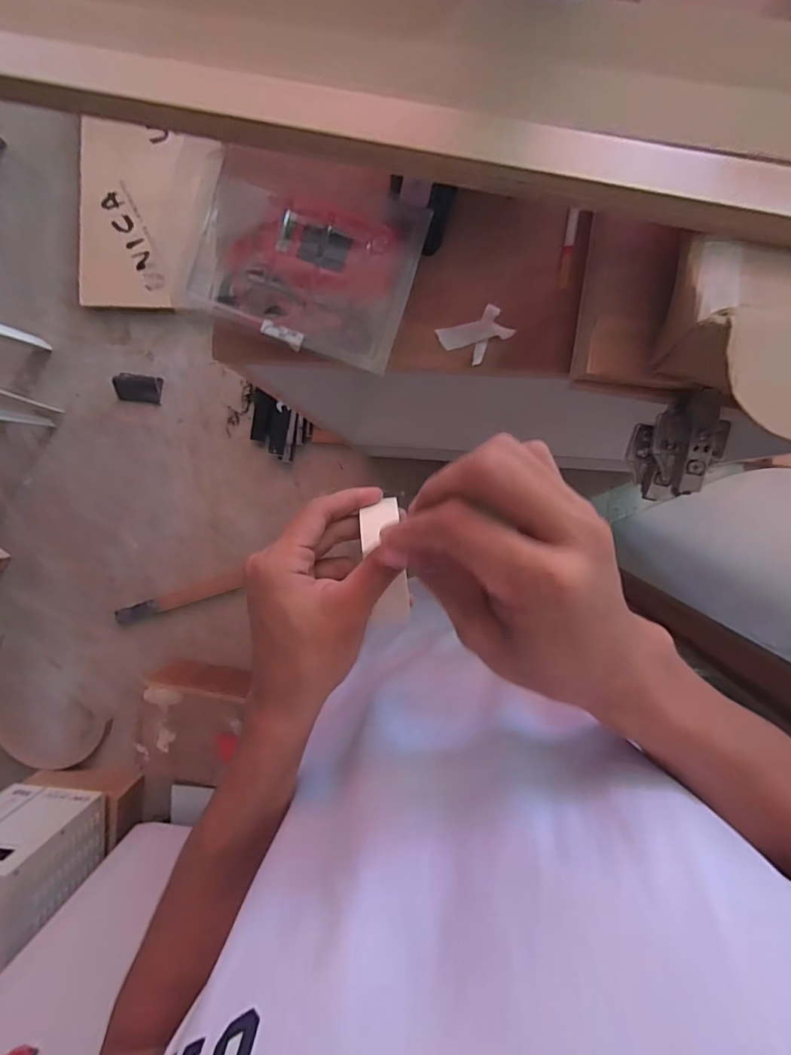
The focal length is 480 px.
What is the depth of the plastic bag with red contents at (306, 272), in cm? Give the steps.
Edge pixels: (204, 223), (413, 285)
Real span ≈ 16.7 cm
Span in the image = √((413 − 204)² + (285 − 223)²) = 218 px
Depth = focal length × real span / span in the image = 480 × 16.7 / 218 = 36.8 cm
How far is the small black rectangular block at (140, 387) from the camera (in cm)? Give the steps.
Edge pixels: (111, 382), (163, 389)
Real span ≈ 15.3 cm
Span in the image = √((163 − 111)² + (389 − 382)²) = 52 px
Depth = focal length × real span / span in the image = 480 × 15.3 / 52 = 141.2 cm
